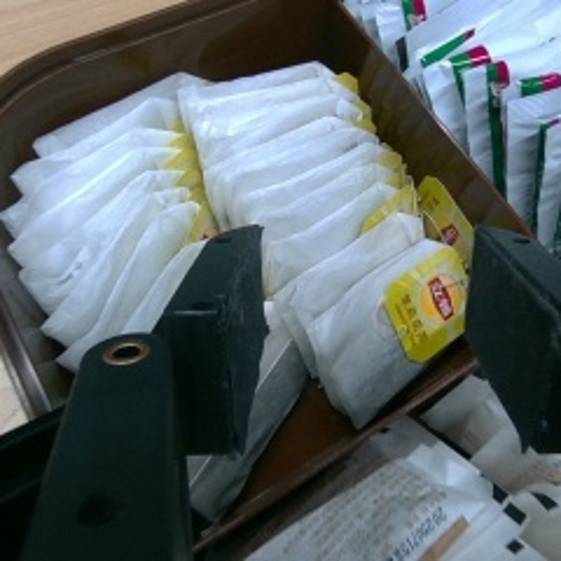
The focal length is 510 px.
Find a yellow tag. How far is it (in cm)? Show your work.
Position in the image: (426, 293)
Endpoints: (408, 271), (456, 338)
Size in pixels = sqrt((456 - 408)**2 + (338 - 271)**2) = 82 px
Actual size ~ 2.6 cm
Depth = focal length * actual size / size in pixels = 510 * 2.6 / 82 = 16.2 cm
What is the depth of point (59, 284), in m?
0.135
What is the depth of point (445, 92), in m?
0.159
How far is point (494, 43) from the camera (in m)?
0.163
